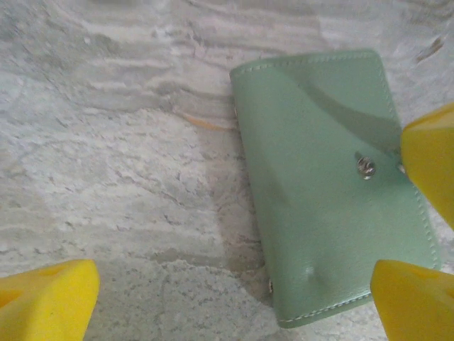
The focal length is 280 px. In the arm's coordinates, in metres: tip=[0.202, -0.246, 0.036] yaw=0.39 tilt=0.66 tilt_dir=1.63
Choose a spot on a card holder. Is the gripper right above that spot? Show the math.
Card holder: pixel (338, 206)
Spot straight below the gripper: (220, 265)
Gap right in the image ≈ 0.043 m
Gap up in the image ≈ 0.024 m
Image right, in the arm's axes = (cos(yaw), sin(yaw)) = (cos(0.39), sin(0.39)) = (0.925, 0.380)
Image up, in the arm's axes = (-sin(yaw), cos(yaw)) = (-0.380, 0.925)
Move = gap right × image right + gap up × image up = 0.043 × (0.925, 0.380) + 0.024 × (-0.380, 0.925) = (0.031, 0.039) m
Target = tip + move = (0.202, -0.246) + (0.031, 0.039) = (0.233, -0.207) m
Length of the move = √(0.031² + 0.039²) = 0.050 m
Lined up (within 0.02 m)? 0.050 ≥ 0.02, so no
